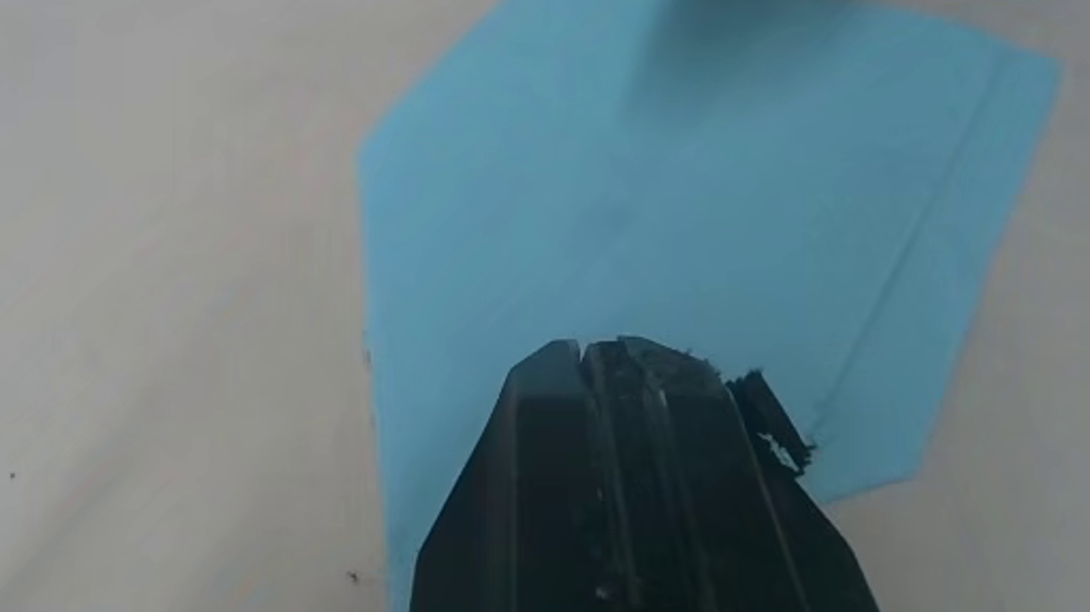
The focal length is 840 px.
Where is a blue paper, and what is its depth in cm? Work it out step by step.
Location: (730, 163)
Opposite edges: (366, 234), (928, 431)
Size in pixels = √((928 - 366)² + (431 - 234)²) = 596 px
True size ≈ 7.3 cm
Distance = focal length × true size / size in pixels = 840 × 7.3 / 596 = 10.3 cm
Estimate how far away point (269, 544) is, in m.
0.099
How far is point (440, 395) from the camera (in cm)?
9.8
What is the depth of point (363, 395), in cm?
11.1
